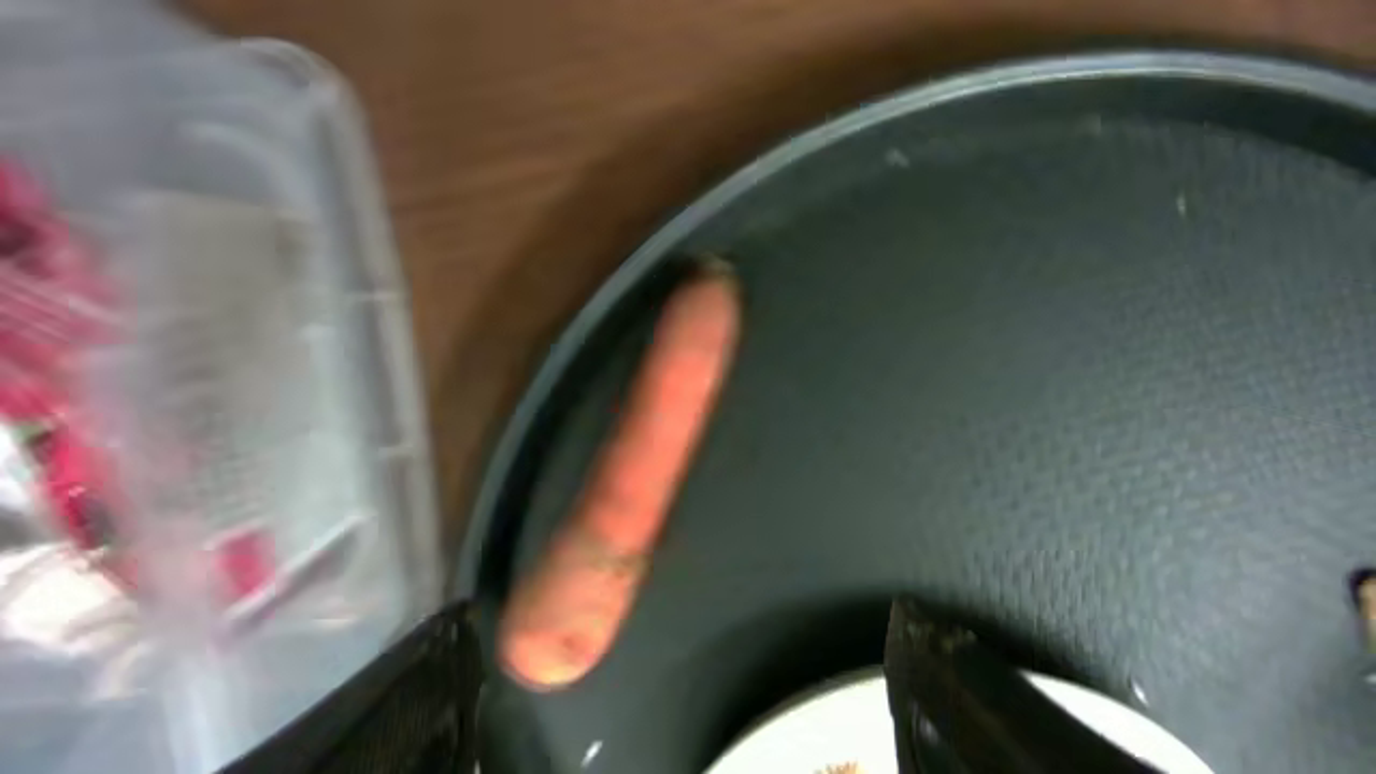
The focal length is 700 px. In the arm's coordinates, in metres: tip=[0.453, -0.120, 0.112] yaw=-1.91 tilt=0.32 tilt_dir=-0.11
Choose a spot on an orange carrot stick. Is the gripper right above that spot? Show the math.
Orange carrot stick: pixel (635, 474)
Spot straight below the gripper: (714, 446)
Gap right in the image ≈ -0.021 m
Gap up in the image ≈ -0.003 m
Image right, in the arm's axes = (cos(yaw), sin(yaw)) = (cos(-1.91), sin(-1.91)) = (-0.333, -0.943)
Image up, in the arm's axes = (-sin(yaw), cos(yaw)) = (0.943, -0.333)
Move = gap right × image right + gap up × image up = -0.021 × (-0.333, -0.943) + (-0.003) × (0.943, -0.333) = (0.004, 0.021) m
Target = tip + move = (0.453, -0.120) + (0.004, 0.021) = (0.457, -0.099) m
Length of the move = √(0.004² + 0.021²) = 0.021 m
Lined up (within 0.02 m)? 0.021 ≥ 0.02, so no
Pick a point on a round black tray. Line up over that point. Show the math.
Round black tray: pixel (1033, 323)
Spot straight below the gripper: (714, 446)
Gap right in the image ≈ 0.090 m
Gap up in the image ≈ 0.039 m
Image right, in the arm's axes = (cos(yaw), sin(yaw)) = (cos(-1.91), sin(-1.91)) = (-0.333, -0.943)
Image up, in the arm's axes = (-sin(yaw), cos(yaw)) = (0.943, -0.333)
Move = gap right × image right + gap up × image up = 0.090 × (-0.333, -0.943) + 0.039 × (0.943, -0.333) = (0.007, -0.098) m
Target = tip + move = (0.453, -0.120) + (0.007, -0.098) = (0.460, -0.218) m
Length of the move = √(0.007² + (-0.098)²) = 0.098 m
Lined up before moving (within 0.02 m)? 0.098 ≥ 0.02, so no
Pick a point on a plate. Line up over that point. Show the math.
Plate: pixel (863, 727)
Spot straight below the gripper: (714, 446)
Gap right in the image ≈ 0.047 m
Gap up in the image ≈ -0.083 m
Image right, in the arm's axes = (cos(yaw), sin(yaw)) = (cos(-1.91), sin(-1.91)) = (-0.333, -0.943)
Image up, in the arm's axes = (-sin(yaw), cos(yaw)) = (0.943, -0.333)
Move = gap right × image right + gap up × image up = 0.047 × (-0.333, -0.943) + (-0.083) × (0.943, -0.333) = (-0.094, -0.017) m
Target = tip + move = (0.453, -0.120) + (-0.094, -0.017) = (0.359, -0.137) m
Length of the move = √((-0.094)² + (-0.017)²) = 0.096 m
Lined up before moving (within 0.02 m)? 0.096 ≥ 0.02, so no
